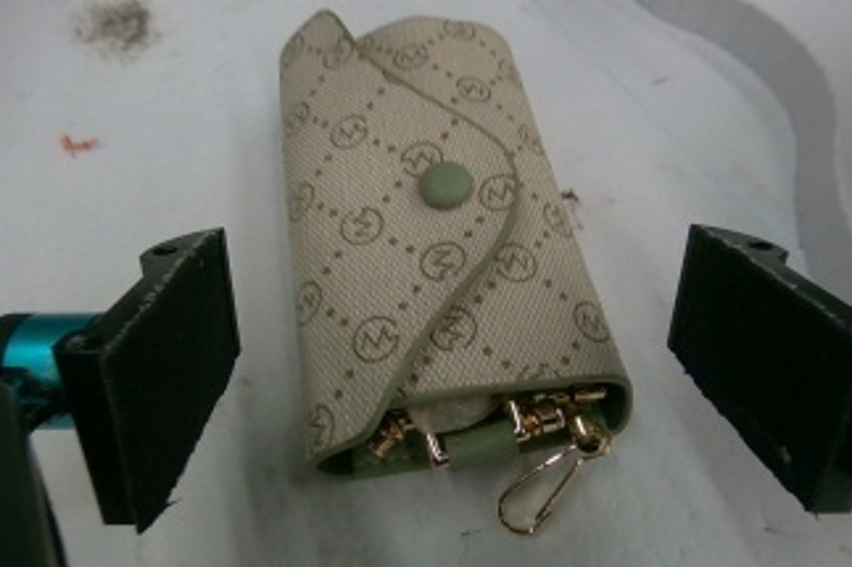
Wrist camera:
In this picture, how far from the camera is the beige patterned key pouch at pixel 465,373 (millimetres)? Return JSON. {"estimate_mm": 96}
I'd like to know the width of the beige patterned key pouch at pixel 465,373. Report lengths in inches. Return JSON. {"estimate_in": 2.2}
